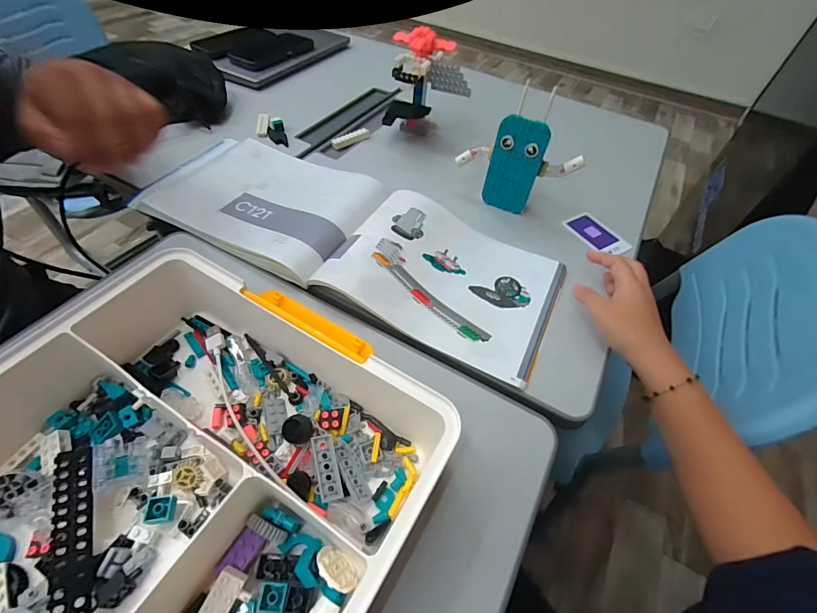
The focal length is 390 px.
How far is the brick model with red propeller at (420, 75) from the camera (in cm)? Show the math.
Edge pixels: (416, 26), (416, 124)
True size ≈ 15.3 cm
Size in the image = 124 - 26 = 98 px
Depth = focal length · true size / size in the image = 390 · 15.3 / 98 = 60.9 cm
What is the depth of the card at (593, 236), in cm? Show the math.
Edge pixels: (571, 217), (621, 254)
True size ≈ 8.5 cm
Size in the image = √((621 - 571)² + (254 - 217)²) = 62 px
Depth = focal length · true size / size in the image = 390 · 8.5 / 62 = 53.5 cm
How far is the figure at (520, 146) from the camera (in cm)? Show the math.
Edge pixels: (455, 163), (557, 86)
True size ≈ 16.4 cm
Size in the image = √((557 - 455)² + (163 - 86)²) = 128 px
Depth = focal length · true size / size in the image = 390 · 16.4 / 128 = 50.0 cm
